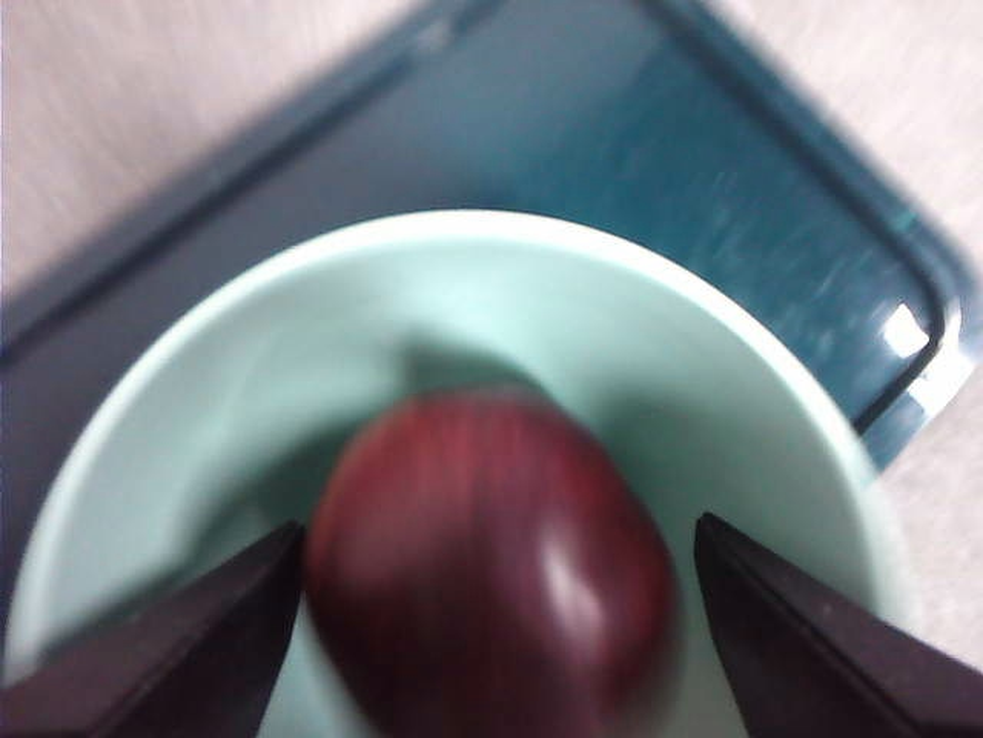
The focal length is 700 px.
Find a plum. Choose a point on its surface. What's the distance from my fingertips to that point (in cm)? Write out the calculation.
Where the fingertips would meet: at (508, 537), depth ~ 12.3 cm
Plum: at (492, 571), depth ~ 9.6 cm
Ahead = object depth - fingertip depth = 9.6 - 12.3 = -2.7 cm
Right of the fingertips ~ -0.2 cm
Down from the fingertips ~ -0.2 cm
Straight-line distance = sqrt(ahead**2 + right**2 + down**2) = sqrt((-2.7)**2 + (-0.2)**2 + (-0.2)**2) = 2.7 cm
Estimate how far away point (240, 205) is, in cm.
16.4
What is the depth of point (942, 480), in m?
0.174
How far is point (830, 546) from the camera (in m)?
0.118
